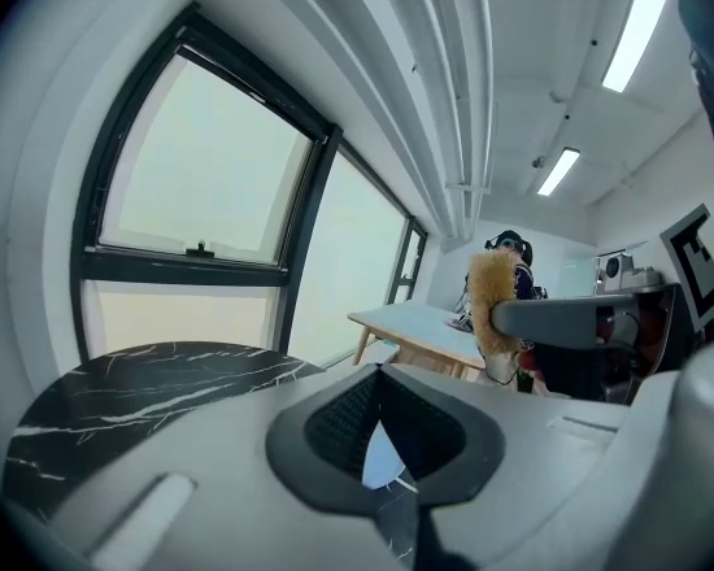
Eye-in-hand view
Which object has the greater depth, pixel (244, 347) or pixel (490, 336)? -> pixel (244, 347)
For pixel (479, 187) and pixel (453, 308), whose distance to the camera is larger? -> pixel (453, 308)
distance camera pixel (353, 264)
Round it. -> 1.69m
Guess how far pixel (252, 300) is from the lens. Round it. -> 0.97m
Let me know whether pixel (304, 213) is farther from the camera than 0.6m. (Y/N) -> Y
